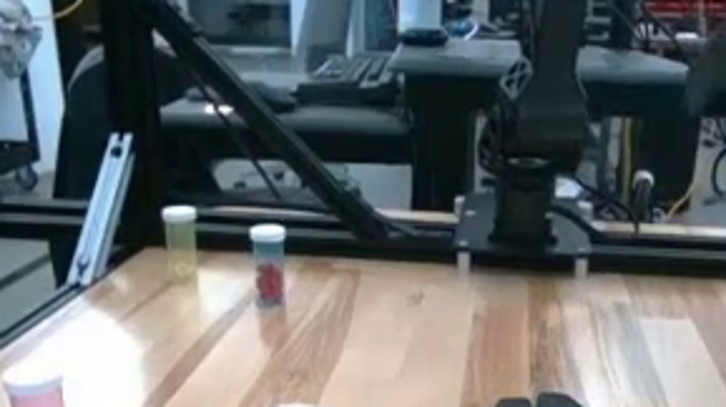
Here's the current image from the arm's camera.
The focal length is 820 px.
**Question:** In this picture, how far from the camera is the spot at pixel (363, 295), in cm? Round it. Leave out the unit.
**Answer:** 72

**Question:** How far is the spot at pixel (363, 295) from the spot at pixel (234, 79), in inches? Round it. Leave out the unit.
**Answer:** 9

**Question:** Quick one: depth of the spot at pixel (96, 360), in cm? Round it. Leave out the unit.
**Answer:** 60

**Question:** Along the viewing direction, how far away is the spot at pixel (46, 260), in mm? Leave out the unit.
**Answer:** 877

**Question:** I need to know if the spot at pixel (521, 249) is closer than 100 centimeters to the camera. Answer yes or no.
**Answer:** Yes

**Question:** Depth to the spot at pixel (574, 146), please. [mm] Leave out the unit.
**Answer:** 710

